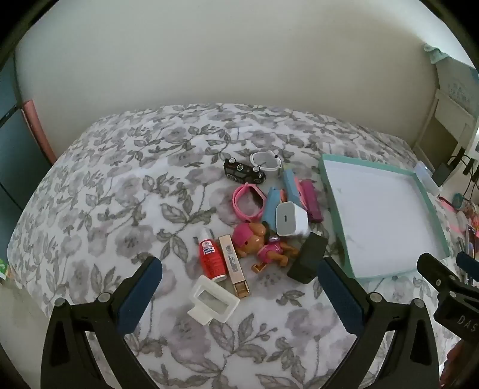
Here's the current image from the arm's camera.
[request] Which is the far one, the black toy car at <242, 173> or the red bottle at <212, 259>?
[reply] the black toy car
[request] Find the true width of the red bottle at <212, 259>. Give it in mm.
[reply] approx. 28 mm
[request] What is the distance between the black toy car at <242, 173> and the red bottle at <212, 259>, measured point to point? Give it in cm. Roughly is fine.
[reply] approx. 14 cm
